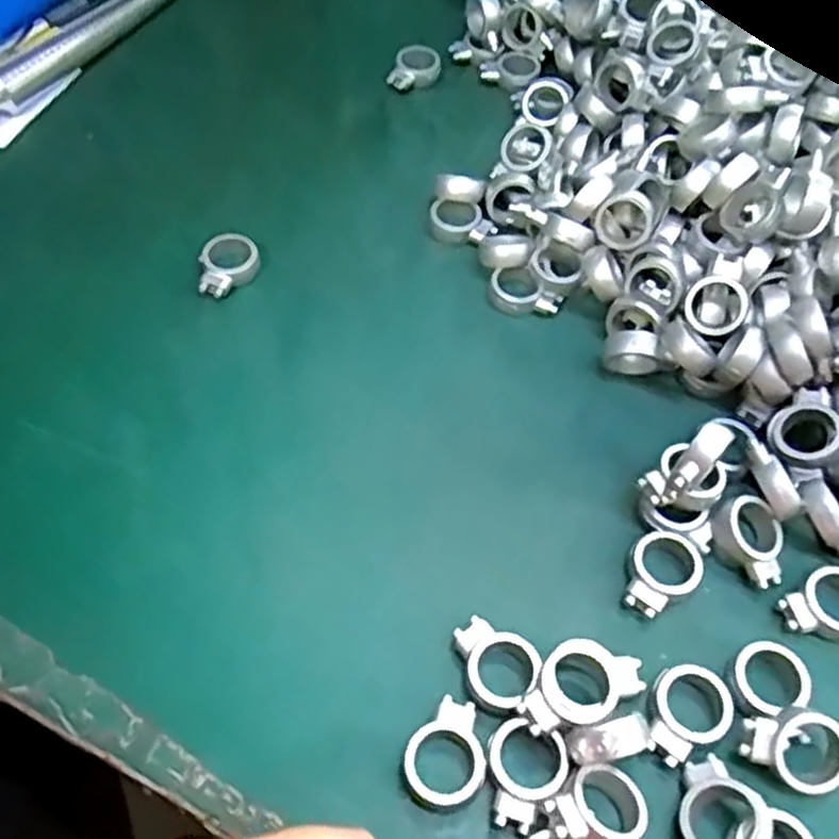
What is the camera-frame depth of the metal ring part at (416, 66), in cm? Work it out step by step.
Edge pixels: (388, 74), (440, 74)
Real span across the view ≈ 2.9 cm
Apparent span = 440 − 388 = 52 px
Focal length ≈ 810 px
Distance from the camera = focal length × real span / apparent span = 810 × 2.9 / 52 = 45.2 cm
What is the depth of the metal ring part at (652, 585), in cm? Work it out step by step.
Edge pixels: (653, 530), (653, 618)
Real span across the view ≈ 3.3 cm
Apparent span = 618 − 530 = 88 px
Distance from the camera = focal length × real span / apparent span = 810 × 3.3 / 88 = 30.4 cm
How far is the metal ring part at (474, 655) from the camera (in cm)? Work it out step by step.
Edge pixels: (486, 620), (486, 709)
Real span across the view ≈ 3.1 cm
Apparent span = 709 − 620 = 89 px
Distance from the camera = focal length × real span / apparent span = 810 × 3.1 / 89 = 28.2 cm
